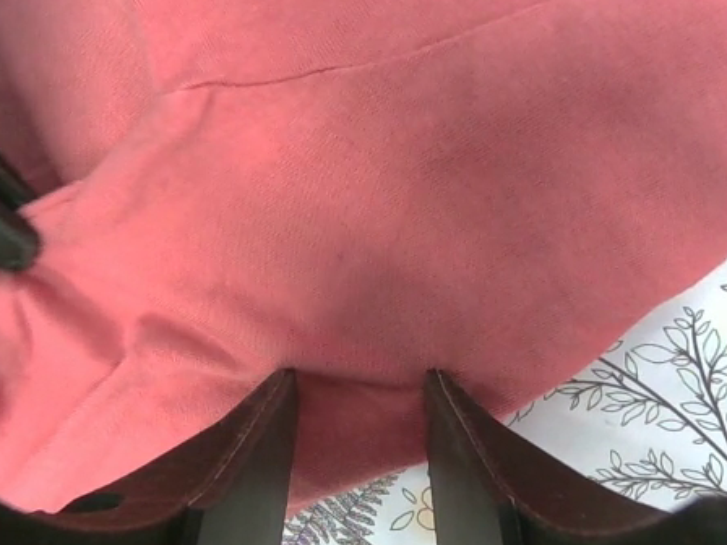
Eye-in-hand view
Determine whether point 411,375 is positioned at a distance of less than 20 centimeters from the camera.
yes
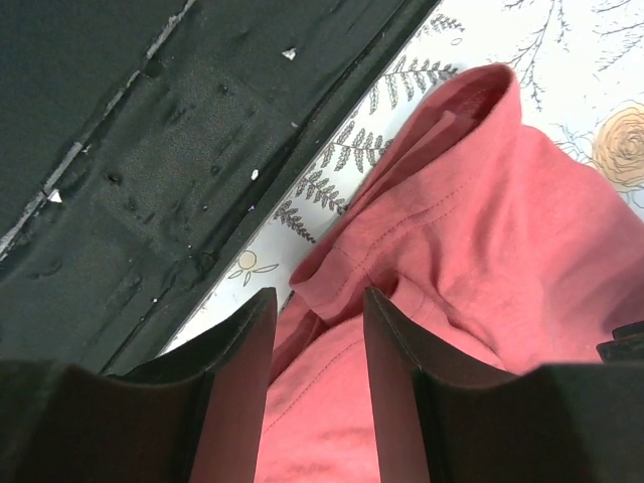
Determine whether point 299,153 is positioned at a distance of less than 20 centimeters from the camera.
yes
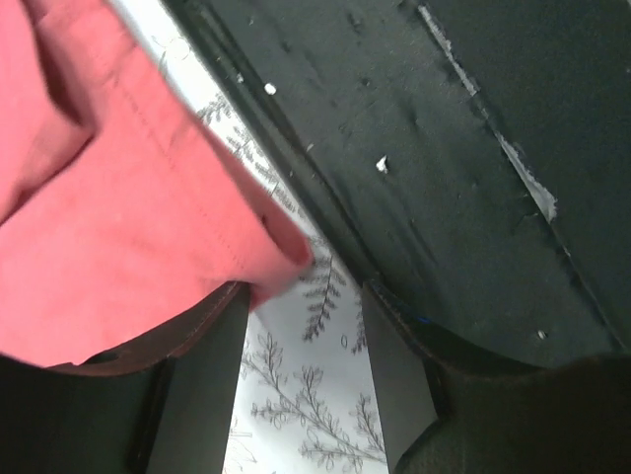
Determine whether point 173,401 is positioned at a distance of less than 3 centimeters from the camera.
no
